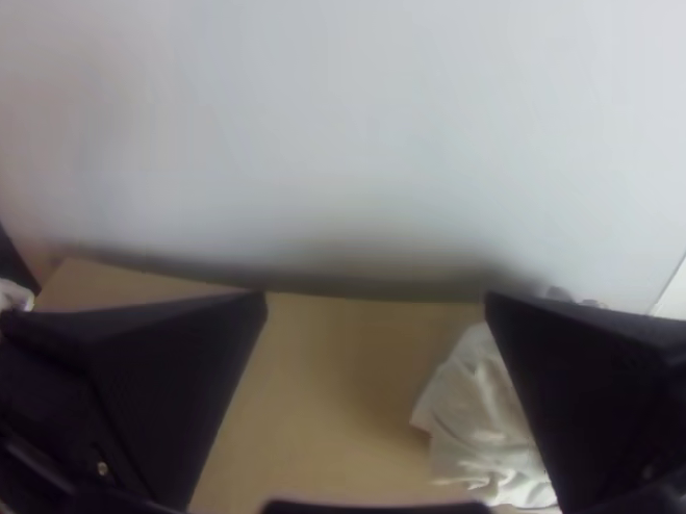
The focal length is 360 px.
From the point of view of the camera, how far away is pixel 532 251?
24.28 inches

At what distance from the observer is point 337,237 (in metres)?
0.67

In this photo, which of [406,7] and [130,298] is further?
[130,298]

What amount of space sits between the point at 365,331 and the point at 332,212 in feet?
0.72

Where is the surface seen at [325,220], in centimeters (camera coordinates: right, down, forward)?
(-3.2, -6.7, 65.0)

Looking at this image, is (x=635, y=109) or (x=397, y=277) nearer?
(x=635, y=109)

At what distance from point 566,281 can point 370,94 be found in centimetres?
56.1

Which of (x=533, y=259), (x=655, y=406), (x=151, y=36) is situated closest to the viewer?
(x=655, y=406)

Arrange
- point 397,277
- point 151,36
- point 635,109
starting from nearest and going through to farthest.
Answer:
point 635,109
point 151,36
point 397,277

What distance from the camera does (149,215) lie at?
0.74 meters

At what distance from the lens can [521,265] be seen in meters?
0.65

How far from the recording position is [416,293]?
0.75 meters

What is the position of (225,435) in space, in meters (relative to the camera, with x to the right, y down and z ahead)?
(-0.166, 0.251, 0.435)

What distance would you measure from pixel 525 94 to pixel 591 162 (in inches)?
6.94

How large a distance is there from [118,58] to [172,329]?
65.7 cm

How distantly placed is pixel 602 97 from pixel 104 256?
1.24 m

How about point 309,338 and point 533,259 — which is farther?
point 533,259

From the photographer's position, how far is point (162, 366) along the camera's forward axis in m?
0.06

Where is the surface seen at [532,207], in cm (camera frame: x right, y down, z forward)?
(32.5, -7.9, 55.0)

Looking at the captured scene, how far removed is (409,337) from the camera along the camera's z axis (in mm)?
531

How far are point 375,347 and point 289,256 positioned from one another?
29.2cm

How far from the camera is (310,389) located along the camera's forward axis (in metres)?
0.48

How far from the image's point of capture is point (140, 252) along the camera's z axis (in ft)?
2.76
